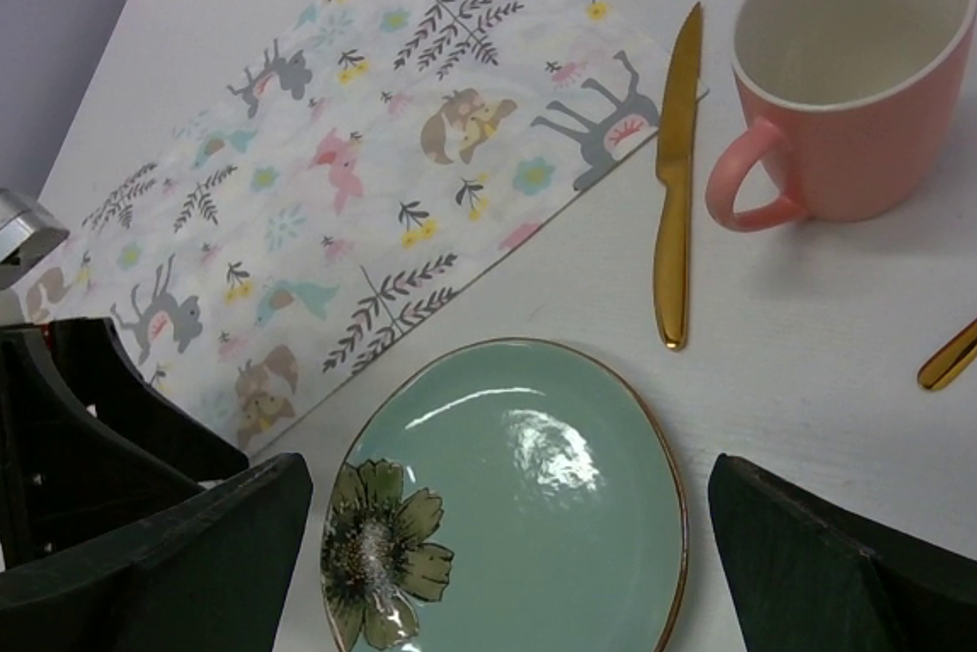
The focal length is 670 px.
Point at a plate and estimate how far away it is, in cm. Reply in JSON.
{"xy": [504, 542], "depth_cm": 33.8}
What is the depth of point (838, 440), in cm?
28.9
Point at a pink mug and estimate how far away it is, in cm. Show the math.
Location: (848, 53)
Edges: (735, 78), (951, 116)
Apparent size = √((951 − 735)² + (116 − 78)²) = 219 px
True size ≈ 8.5 cm
Depth = focal length × true size ÷ apparent size = 670 × 8.5 ÷ 219 = 26.0 cm
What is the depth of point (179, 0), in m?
0.695
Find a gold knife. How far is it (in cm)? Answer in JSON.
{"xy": [683, 82], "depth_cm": 38.0}
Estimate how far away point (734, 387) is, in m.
0.316
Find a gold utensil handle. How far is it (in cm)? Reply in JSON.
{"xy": [674, 227], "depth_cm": 35.2}
